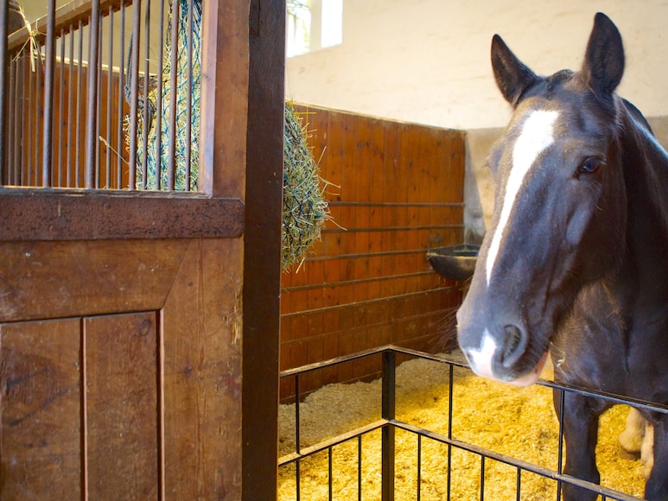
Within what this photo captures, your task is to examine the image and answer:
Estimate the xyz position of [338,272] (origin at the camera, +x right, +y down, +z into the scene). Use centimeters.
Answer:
(4, 16, 364)

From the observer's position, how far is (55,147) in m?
2.38

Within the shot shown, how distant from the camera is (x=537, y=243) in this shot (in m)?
1.02

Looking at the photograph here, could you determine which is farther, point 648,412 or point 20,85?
point 20,85

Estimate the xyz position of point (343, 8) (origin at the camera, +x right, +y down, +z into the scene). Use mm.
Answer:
(125, -2952, 6220)

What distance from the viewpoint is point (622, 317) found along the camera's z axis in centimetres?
141

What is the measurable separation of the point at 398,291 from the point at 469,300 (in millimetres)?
3142

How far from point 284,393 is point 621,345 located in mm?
2194

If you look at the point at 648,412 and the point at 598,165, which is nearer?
the point at 598,165

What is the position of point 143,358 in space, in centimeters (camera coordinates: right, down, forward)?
(-30, 17, 83)

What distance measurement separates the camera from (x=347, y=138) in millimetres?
3630

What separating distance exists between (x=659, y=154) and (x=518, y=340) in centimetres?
95

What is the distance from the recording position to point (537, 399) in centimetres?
328

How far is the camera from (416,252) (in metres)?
4.28

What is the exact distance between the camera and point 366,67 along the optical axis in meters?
6.09

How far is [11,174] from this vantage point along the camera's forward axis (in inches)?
75.5

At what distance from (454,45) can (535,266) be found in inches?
185

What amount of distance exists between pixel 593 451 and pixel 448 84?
4.30 meters

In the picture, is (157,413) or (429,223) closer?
(157,413)

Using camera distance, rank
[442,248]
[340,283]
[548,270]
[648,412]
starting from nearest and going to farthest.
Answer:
[548,270] → [648,412] → [340,283] → [442,248]

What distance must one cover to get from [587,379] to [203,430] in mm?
1203

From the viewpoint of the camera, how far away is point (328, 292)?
3.58 meters

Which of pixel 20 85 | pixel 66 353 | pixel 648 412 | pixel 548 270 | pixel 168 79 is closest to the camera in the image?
pixel 66 353
